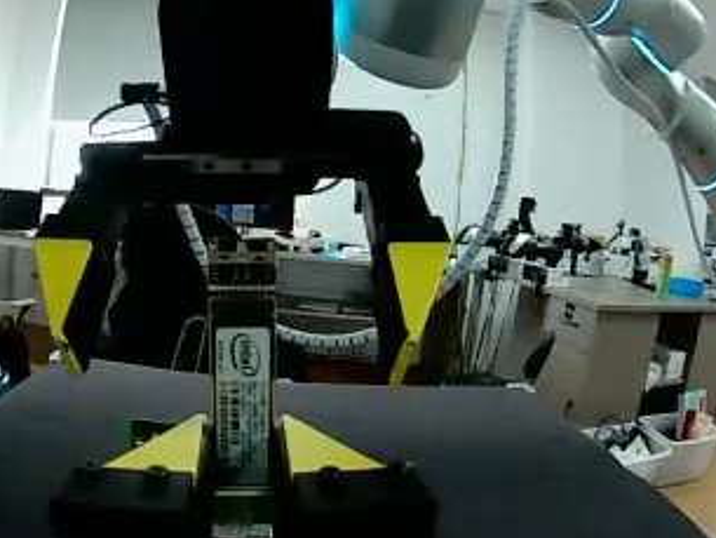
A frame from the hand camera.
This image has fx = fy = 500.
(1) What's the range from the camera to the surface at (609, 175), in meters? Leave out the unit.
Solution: 3.21
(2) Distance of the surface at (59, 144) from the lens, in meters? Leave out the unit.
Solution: 2.69
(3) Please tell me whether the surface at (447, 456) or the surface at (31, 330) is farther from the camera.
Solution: surface at (31, 330)
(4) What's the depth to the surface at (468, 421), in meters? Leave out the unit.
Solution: 0.58
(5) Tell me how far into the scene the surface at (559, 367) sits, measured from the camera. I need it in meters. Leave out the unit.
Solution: 1.95
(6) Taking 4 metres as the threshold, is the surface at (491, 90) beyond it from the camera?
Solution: No.
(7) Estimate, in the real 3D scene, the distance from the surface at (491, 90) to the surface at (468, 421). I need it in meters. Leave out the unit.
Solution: 2.96
